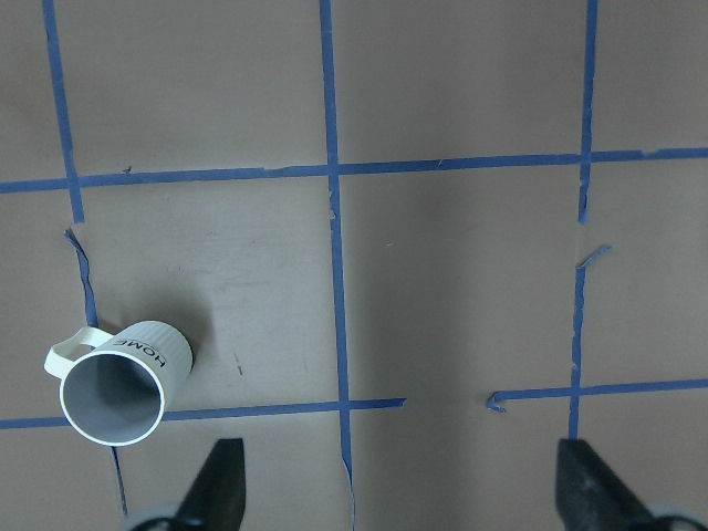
- So how far away from us is the point at (232, 294) in this picture?
- about 49.9 cm
- which is nearer, the point at (191, 187) or the point at (395, 512)
- the point at (191, 187)
- How far does the point at (687, 168) lie from the point of view of this shot?
- about 49.3 cm
- Judge whether the point at (532, 460) lies more than 30 cm away from the camera.
- yes
- i need the depth for the point at (35, 131)
- about 46.2 cm
- From the camera, how far is the point at (693, 28)?
- about 46.8 cm
- how far is the point at (532, 460) from the point at (191, 187) in real life
- about 44.7 cm
